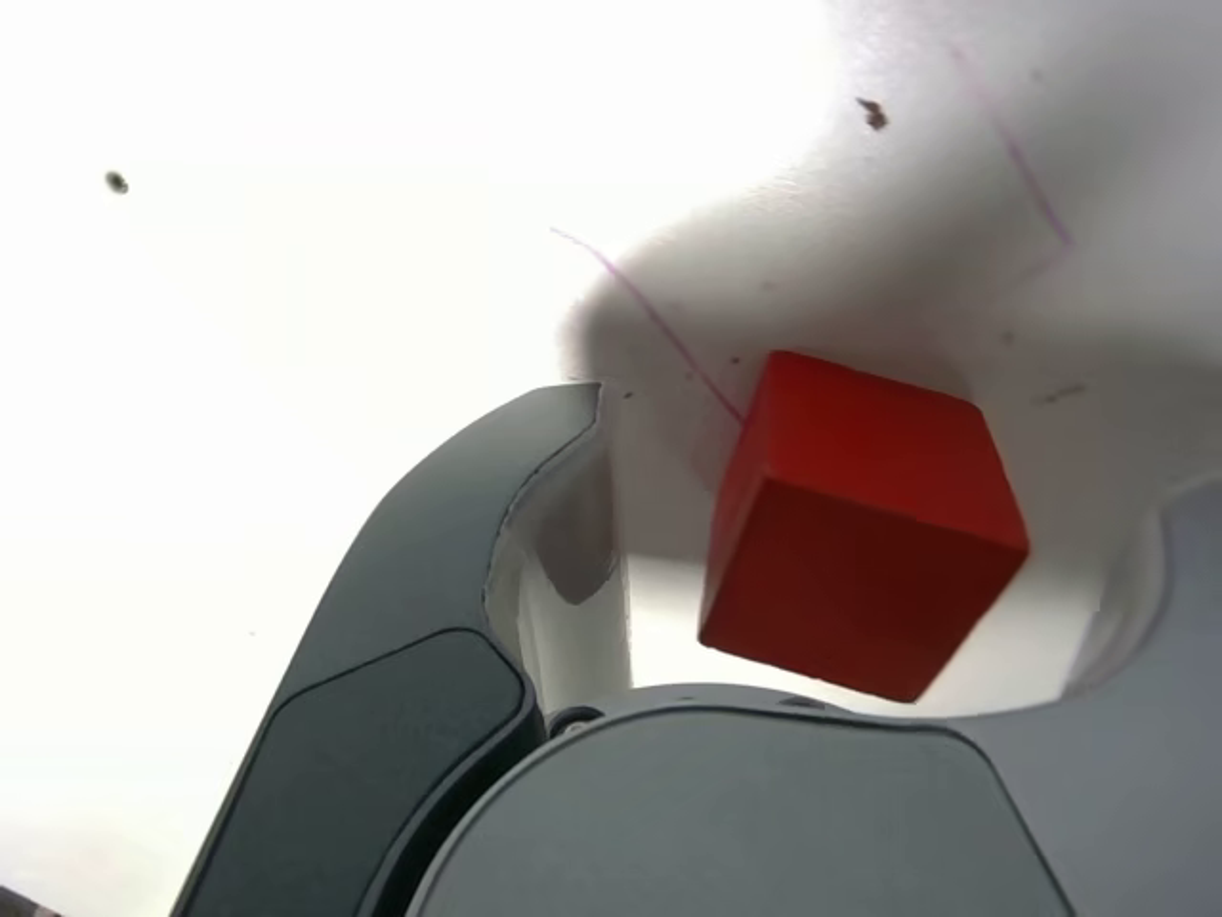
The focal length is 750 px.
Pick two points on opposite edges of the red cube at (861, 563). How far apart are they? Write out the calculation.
True size ≈ 5.4 cm
Endpoints: (828, 679), (912, 387)
Apparent size = √((912 − 828)² + (679 − 387)²) = 304 px
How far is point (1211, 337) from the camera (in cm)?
12.1
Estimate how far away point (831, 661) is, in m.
0.128
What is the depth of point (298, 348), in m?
0.161
